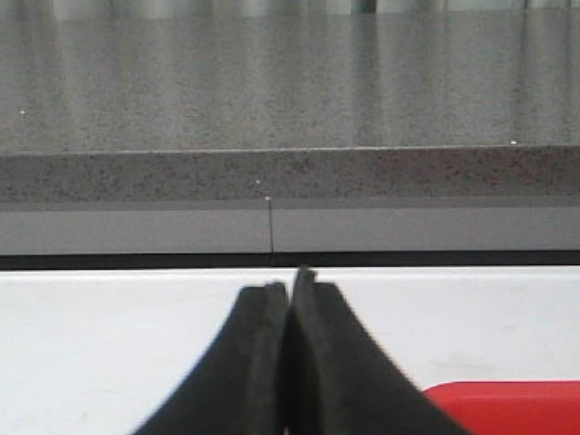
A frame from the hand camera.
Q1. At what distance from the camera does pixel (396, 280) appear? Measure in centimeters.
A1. 55cm

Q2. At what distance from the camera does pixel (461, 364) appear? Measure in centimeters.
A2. 46cm

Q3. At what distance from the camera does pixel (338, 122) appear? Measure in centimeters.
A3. 59cm

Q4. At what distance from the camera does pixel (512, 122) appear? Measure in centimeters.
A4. 57cm

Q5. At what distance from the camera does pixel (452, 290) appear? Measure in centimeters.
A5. 54cm

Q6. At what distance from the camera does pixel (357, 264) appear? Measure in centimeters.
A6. 58cm

